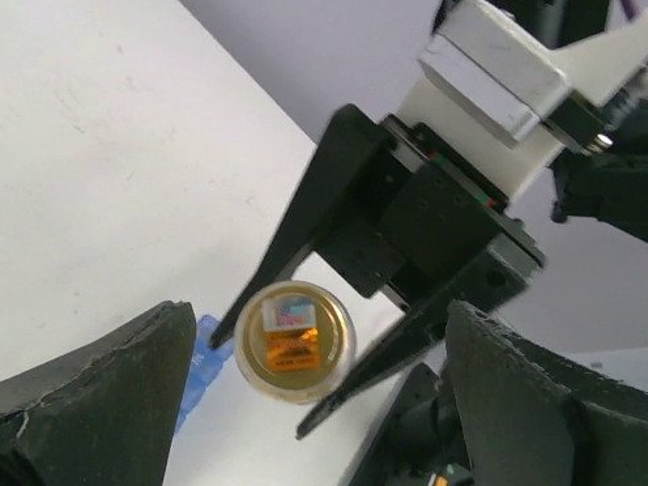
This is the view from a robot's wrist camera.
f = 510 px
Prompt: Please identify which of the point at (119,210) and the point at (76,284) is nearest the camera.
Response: The point at (76,284).

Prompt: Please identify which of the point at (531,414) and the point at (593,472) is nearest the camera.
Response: The point at (593,472).

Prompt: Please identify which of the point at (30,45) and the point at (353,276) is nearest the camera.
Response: The point at (353,276).

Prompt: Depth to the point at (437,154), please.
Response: Approx. 204 mm.

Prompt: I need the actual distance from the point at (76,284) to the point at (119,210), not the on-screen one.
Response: Approx. 90 mm.

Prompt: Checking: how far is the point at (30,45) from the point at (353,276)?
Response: Approx. 465 mm.

